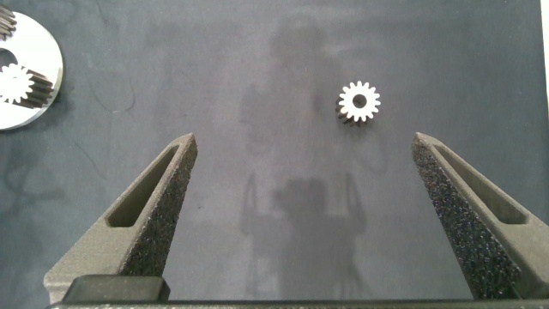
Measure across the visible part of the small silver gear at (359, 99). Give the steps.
Physical size ≈ 4.0 cm
Opposite edges: (354, 122), (363, 84)
Size in pixels = √((363 - 354)² + (122 - 84)²) = 39 px
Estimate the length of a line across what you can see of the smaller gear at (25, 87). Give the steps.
Physical size ≈ 3.9 cm
Opposite edges: (21, 106), (29, 70)
Size in pixels = √((29 - 21)² + (106 - 70)²) = 37 px
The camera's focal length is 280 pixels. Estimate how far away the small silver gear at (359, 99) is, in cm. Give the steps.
Distance from the camera = focal length · physical size / size in pixels = 280 · 4.0 / 39 = 28.7 cm
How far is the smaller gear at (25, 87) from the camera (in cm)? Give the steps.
Distance from the camera = focal length · physical size / size in pixels = 280 · 3.9 / 37 = 29.5 cm
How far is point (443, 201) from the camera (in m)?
0.101
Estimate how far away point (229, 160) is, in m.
0.307
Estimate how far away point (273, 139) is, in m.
0.307
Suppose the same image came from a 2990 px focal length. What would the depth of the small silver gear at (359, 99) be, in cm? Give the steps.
Distance from the camera = focal length · physical size / size in pixels = 2990 · 4.0 / 39 = 306.7 cm
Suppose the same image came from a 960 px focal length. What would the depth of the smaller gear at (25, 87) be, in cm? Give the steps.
Distance from the camera = focal length · physical size / size in pixels = 960 · 3.9 / 37 = 101.2 cm
